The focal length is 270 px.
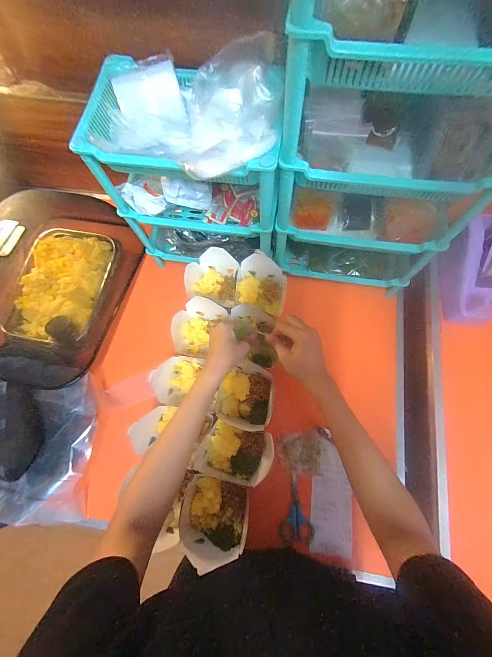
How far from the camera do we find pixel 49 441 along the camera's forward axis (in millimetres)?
548

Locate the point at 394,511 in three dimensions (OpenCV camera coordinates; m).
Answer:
(0.204, 0.251, 0.361)

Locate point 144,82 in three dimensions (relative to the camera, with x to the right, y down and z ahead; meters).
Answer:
(-0.162, -0.393, 0.448)

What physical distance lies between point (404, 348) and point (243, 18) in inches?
29.01

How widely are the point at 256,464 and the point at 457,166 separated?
1.908 ft

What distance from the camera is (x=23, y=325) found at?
2.161 feet

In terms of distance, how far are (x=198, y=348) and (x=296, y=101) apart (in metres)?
0.453

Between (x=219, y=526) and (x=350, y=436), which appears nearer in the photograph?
(x=350, y=436)

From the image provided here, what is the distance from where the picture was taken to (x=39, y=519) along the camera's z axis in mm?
513

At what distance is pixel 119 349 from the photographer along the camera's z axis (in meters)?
0.663

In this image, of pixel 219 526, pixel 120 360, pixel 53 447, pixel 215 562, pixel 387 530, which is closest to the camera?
pixel 387 530

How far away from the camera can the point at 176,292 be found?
763mm

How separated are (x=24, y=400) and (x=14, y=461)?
11.8 centimetres

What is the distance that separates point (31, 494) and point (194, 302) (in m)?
0.488

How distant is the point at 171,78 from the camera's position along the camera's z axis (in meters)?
0.447

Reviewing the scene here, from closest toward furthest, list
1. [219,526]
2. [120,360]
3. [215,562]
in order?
[215,562]
[219,526]
[120,360]

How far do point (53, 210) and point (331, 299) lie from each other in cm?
73.1

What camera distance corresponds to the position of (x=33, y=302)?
661 millimetres

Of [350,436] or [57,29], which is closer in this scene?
[350,436]

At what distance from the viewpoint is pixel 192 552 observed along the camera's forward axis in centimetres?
43.7

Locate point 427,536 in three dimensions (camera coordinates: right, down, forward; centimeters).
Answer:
(23.6, 27.1, 34.2)

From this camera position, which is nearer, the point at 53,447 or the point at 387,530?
the point at 387,530

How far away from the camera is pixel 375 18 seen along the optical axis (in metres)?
0.242
